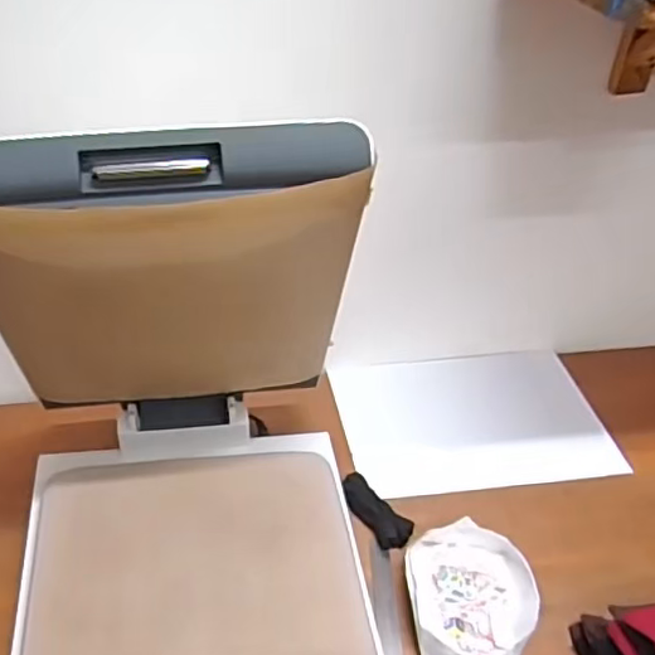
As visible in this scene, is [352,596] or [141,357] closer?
[352,596]

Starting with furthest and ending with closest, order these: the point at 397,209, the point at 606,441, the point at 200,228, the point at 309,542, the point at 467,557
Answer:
the point at 397,209, the point at 606,441, the point at 467,557, the point at 309,542, the point at 200,228

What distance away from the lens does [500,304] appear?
1.482 meters

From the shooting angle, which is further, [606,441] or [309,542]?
[606,441]

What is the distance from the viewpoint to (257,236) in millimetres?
775

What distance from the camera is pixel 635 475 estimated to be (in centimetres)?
108.3

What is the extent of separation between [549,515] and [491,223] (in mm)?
580

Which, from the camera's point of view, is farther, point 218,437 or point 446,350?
point 446,350

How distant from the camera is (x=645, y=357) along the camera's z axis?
1494 millimetres

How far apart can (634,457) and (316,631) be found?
63.6cm

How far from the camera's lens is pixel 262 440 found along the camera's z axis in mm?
1015

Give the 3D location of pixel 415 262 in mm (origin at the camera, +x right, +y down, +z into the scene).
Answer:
(167, -122, 1438)

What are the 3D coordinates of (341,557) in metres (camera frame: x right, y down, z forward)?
(0.018, 0.281, 0.847)

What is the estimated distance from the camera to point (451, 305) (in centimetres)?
147.1

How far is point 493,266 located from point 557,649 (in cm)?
77.1

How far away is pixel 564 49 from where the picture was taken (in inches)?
49.79

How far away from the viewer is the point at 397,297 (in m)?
1.451

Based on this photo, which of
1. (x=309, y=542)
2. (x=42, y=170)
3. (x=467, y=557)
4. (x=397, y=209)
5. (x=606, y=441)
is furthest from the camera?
(x=397, y=209)

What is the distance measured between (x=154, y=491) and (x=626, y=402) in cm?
102.9

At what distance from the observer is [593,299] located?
1.488 meters

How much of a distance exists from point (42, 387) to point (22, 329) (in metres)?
0.127

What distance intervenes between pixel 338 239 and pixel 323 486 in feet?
1.123

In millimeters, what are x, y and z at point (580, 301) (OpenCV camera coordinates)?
(497, -45, 1489)
